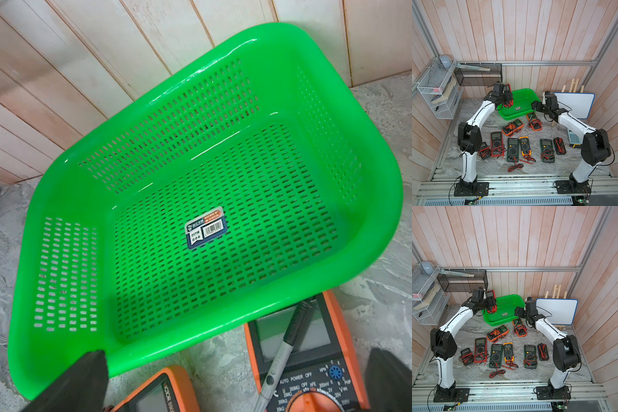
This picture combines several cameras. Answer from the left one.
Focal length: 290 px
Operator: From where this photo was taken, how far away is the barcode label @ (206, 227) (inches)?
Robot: 13.9
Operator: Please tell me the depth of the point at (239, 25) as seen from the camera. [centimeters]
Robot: 31.7
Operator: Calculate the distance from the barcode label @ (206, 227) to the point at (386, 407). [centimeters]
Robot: 27.9
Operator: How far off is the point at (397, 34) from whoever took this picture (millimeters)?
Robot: 284
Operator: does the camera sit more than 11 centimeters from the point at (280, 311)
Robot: yes
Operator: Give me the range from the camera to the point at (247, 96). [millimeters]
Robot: 348
